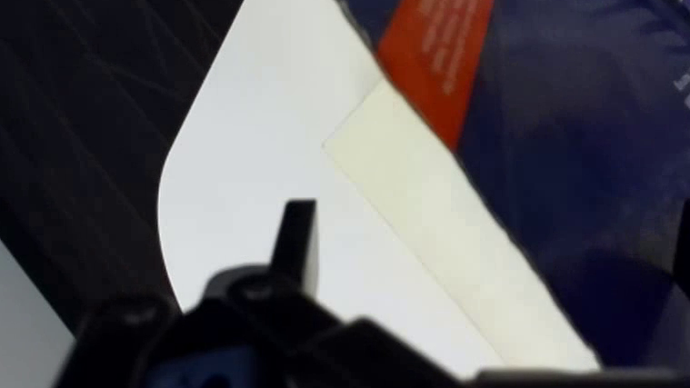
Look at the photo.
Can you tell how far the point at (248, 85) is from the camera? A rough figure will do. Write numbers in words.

Forty-six centimetres.

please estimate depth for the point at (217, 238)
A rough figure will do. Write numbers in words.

Fifty-four centimetres.

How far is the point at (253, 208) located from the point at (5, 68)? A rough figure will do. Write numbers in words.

One hundred ninety-one centimetres.

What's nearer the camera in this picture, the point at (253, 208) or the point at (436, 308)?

The point at (436, 308).

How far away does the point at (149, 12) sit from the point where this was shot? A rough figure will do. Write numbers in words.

One hundred sixty-three centimetres.

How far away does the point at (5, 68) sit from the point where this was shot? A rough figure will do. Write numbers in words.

Two hundred nine centimetres.

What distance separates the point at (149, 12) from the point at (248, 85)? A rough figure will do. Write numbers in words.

One hundred twenty-nine centimetres.

